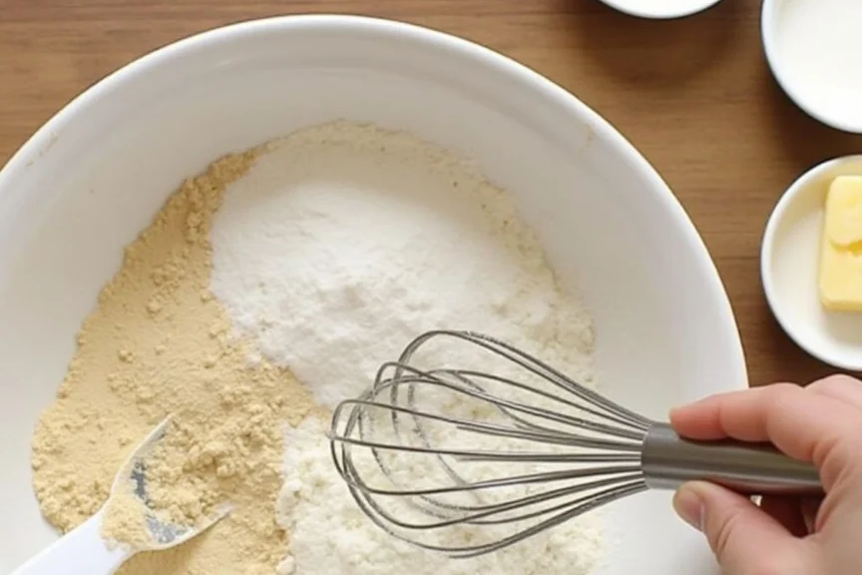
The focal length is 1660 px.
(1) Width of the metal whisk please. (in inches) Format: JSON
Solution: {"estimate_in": 3.0}
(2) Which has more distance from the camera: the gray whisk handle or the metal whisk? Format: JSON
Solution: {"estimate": "metal whisk"}
